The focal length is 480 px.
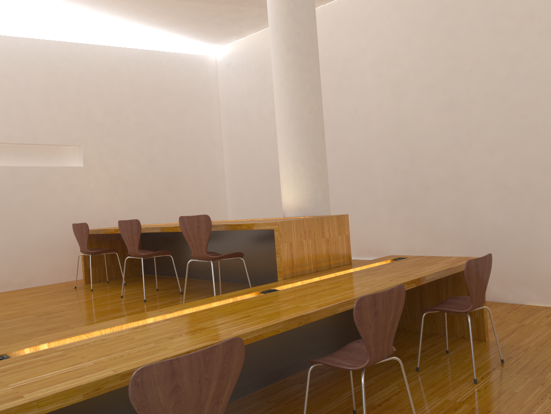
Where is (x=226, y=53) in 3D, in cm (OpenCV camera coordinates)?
(-75, -235, 730)

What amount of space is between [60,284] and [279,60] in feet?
11.7

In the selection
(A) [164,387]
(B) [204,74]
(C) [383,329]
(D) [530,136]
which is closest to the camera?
(A) [164,387]

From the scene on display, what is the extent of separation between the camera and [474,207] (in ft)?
15.6

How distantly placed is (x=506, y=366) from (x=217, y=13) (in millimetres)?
5083

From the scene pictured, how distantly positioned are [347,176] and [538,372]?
11.1 feet

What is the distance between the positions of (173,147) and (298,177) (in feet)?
10.8

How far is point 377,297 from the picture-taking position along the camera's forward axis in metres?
1.98

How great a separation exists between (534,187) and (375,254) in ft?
6.15

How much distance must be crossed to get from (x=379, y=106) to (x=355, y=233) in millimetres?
1518

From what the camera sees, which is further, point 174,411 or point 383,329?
point 383,329

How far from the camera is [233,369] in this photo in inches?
57.2

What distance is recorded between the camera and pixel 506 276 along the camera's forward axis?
4561 mm

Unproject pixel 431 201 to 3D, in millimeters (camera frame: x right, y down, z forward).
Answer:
(1652, -54, 5061)

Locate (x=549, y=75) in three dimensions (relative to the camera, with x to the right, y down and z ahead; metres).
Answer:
(2.42, -1.16, 4.21)

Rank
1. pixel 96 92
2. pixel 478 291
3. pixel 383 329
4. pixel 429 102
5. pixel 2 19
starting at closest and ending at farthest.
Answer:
pixel 383 329 → pixel 478 291 → pixel 429 102 → pixel 2 19 → pixel 96 92

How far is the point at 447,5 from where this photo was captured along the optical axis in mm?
4823

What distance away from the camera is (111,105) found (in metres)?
6.23

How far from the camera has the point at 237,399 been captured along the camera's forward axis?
2.73 m

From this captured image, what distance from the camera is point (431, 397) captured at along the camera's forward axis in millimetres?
2568

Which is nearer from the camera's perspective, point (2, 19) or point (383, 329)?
point (383, 329)

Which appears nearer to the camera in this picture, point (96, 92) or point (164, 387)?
point (164, 387)

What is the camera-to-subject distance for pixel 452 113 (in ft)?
15.9
